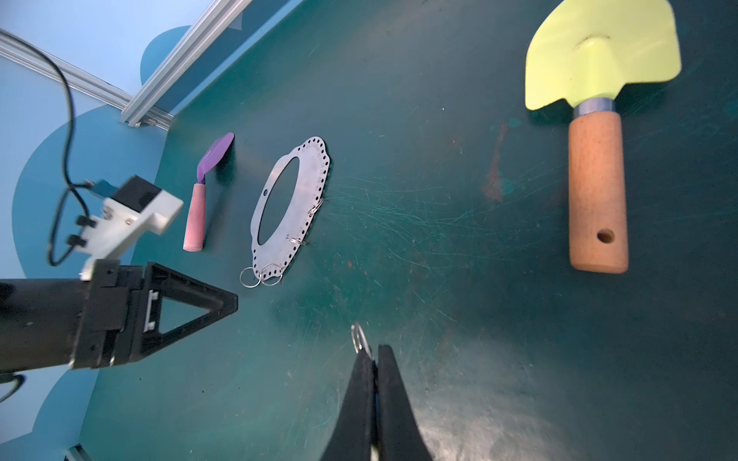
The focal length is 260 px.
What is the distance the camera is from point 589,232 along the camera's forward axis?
0.425 feet

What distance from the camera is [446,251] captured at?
0.621 feet

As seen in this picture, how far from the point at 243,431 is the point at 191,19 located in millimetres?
634

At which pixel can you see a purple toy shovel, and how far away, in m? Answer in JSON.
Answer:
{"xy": [200, 200], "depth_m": 0.416}

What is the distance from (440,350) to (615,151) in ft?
0.480

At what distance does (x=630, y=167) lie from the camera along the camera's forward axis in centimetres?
14.3

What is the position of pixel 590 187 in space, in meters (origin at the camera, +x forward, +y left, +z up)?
(0.133, -0.113, 0.011)

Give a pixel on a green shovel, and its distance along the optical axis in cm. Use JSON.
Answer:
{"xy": [599, 119], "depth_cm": 13.7}

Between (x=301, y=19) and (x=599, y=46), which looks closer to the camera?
(x=599, y=46)

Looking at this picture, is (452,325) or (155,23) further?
(155,23)

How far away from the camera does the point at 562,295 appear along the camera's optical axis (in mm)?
146

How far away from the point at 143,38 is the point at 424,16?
1.991 feet

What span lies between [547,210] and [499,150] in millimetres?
52

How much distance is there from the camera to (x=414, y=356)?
0.182 metres

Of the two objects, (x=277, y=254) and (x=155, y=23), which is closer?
(x=277, y=254)

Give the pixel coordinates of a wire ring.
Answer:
(358, 338)

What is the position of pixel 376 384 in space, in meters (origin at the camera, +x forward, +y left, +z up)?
(0.076, -0.002, -0.048)

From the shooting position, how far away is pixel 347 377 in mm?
207

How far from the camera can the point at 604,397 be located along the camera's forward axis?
0.126m

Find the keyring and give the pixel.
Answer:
(314,208)

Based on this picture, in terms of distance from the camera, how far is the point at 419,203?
0.698ft
